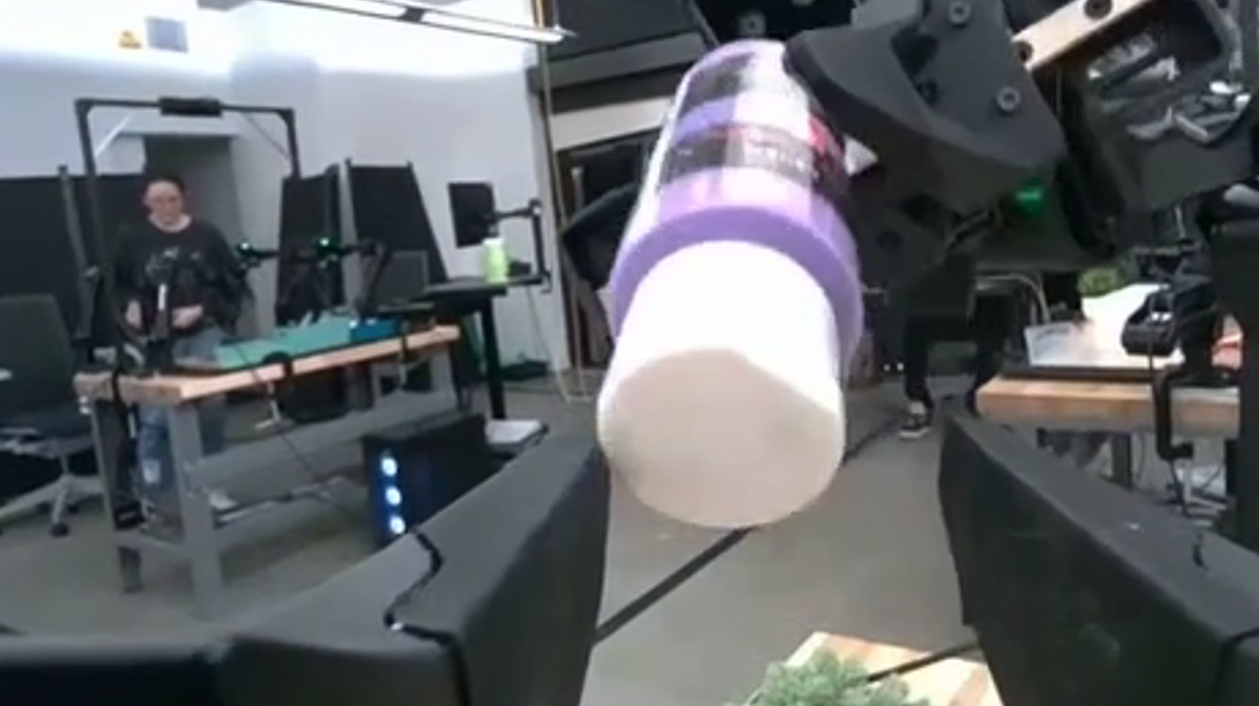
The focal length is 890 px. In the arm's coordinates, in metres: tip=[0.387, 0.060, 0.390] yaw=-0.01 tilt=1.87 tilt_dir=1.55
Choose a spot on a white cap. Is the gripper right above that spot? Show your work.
White cap: at (726, 392)
Spot straight below the gripper: (790, 466)
Offset right in the image ≈ -0.008 m
Offset up in the image ≈ -0.018 m (measured parallel to the ground, though from here the point appears above the landing spot)
Image right, in the arm's axes = (cos(yaw), sin(yaw)) = (cos(-0.01), sin(-0.01)) = (1.000, -0.010)
Image up, in the arm's axes = (-sin(yaw), cos(yaw)) = (0.010, 1.000)
Move = offset right × image right + offset up × image up = -0.008 × (1.000, -0.010) + (-0.018) × (0.010, 1.000) = (-0.008, -0.018) m
Goal = tip + move = (0.387, 0.060) + (-0.008, -0.018) = (0.379, 0.042) m
Distance to move = √((-0.008)² + (-0.018)²) = 0.01970 m
Lined up (within 0.02 m)? 0.01970 < 0.02, so yes
